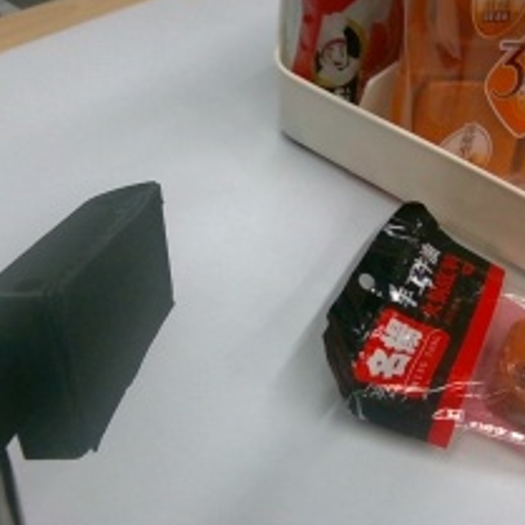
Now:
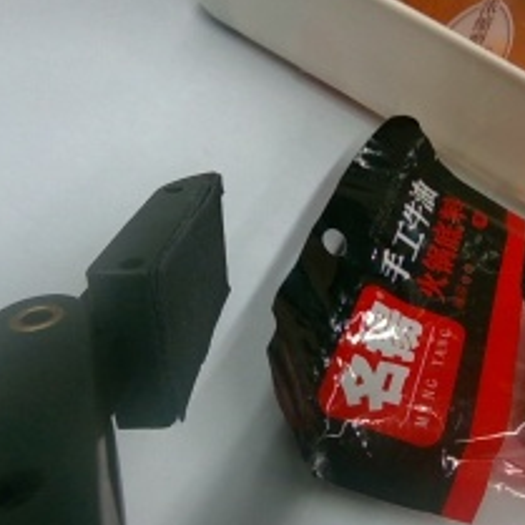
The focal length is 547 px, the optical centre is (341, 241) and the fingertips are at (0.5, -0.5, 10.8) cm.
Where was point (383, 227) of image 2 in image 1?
[399, 273]
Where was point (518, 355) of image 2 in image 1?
[482, 352]
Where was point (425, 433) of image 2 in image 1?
[416, 392]
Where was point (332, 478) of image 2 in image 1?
[362, 415]
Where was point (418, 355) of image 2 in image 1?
[417, 350]
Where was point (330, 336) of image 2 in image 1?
[361, 337]
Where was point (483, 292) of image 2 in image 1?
[465, 315]
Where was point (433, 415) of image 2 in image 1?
[422, 382]
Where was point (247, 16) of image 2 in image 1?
[314, 138]
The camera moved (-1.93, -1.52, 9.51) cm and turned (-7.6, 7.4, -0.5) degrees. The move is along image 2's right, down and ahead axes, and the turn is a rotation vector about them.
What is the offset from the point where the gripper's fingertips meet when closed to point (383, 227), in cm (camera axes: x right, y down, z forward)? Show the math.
Match in image 1: (399, 273)
Lens distortion: small
With the camera's turn undone = (399, 273) rotated by (7.6, -7.4, 0.5) degrees = (328, 200)
Shift in x = 328 − 383 = -55 px
Pixels from centre = 328 − 341 = -13 px
Depth = (focal length × move right − pixels from centre × move ahead) / shift = (547 × (-1.93) − (-13) × 9.51) / (-55) = (-1055.71 − (-123.63)) / (-55) = -932.08 / (-55) = 16.9 cm
Right of the camera = (x − centre x) × depth / focal length = (383 − 341) × 16.9 / 547 = 1.3 cm
Down from the camera = (y − centre y) × depth / focal length = (227 − 241) × 16.9 / 547 = -0.4 cm
Offset = (right, down, depth) − fingertips = (1.3, -0.4, 16.9) − (0.5, -0.5, 10.8) = (0.8, 0.1, 6.1) cm
Would the fingertips close on that exact spot? no
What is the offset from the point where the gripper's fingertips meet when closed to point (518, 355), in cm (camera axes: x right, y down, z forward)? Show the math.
Match in image 1: (482, 352)
Lens distortion: small
With the camera's turn undone = (482, 352) rotated by (7.6, -7.4, 0.5) degrees = (406, 277)
Shift in x = 406 − 518 = -112 px
Pixels from centre = 406 − 341 = 65 px
Depth = (focal length × move right − pixels from centre × move ahead) / shift = (547 × (-1.93) − 65 × 9.51) / (-112) = (-1055.71 − 618.15) / (-112) = -1673.86 / (-112) = 14.9 cm
Right of the camera = (x − centre x) × depth / focal length = (518 − 341) × 14.9 / 547 = 4.8 cm
Down from the camera = (y − centre y) × depth / focal length = (355 − 241) × 14.9 / 547 = 3.1 cm
Offset = (right, down, depth) − fingertips = (4.8, 3.1, 14.9) − (0.5, -0.5, 10.8) = (4.3, 3.6, 4.1) cm
Would the fingertips close on that exact spot? no
